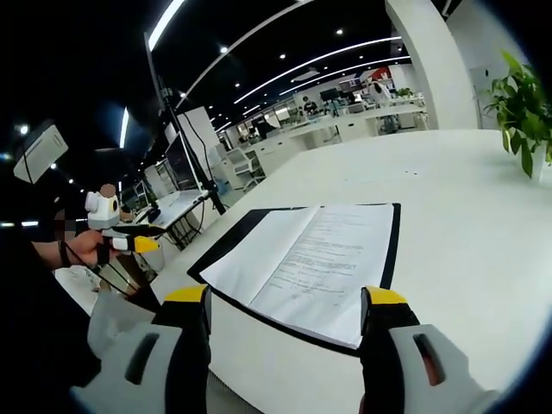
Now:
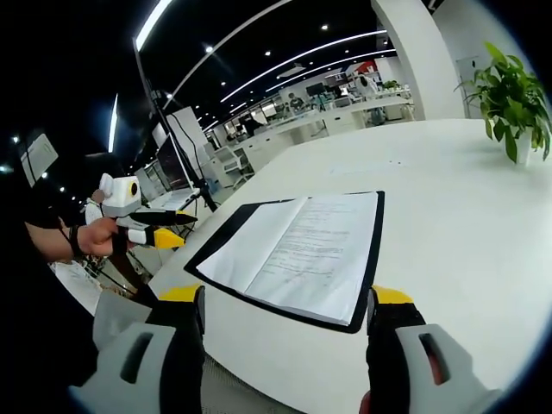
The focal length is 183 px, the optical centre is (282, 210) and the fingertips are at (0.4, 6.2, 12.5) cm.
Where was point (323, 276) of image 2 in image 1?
[334, 294]
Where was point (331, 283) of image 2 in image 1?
[343, 303]
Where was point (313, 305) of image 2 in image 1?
[322, 326]
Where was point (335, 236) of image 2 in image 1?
[347, 251]
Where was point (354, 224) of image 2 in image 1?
[367, 238]
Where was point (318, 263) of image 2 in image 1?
[329, 280]
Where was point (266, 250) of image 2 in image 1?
[275, 260]
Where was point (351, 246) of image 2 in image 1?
[364, 262]
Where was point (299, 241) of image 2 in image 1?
[309, 254]
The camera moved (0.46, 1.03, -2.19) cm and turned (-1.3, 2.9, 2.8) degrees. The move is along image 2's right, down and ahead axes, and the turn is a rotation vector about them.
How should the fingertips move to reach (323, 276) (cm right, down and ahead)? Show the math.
Same point in image 1: (334, 294)
Lens distortion: too large to triangulate
Depth ≈ 25.8 cm
Right of the camera ≈ 6.2 cm
Down from the camera ≈ 9.9 cm
From the fingertips = (right, down, depth) − fingertips = (6.2, 9.9, 25.8) − (0.4, 6.2, 12.5) = (5.8, 3.7, 13.3) cm
Is that point where the fingertips would close? no
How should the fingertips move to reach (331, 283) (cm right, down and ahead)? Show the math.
Same point in image 1: (343, 303)
Lens distortion: too large to triangulate
Depth ≈ 23.8 cm
Right of the camera ≈ 7.0 cm
Down from the camera ≈ 10.4 cm
From the fingertips = (right, down, depth) − fingertips = (7.0, 10.4, 23.8) − (0.4, 6.2, 12.5) = (6.6, 4.2, 11.3) cm
Is that point where the fingertips would close? no
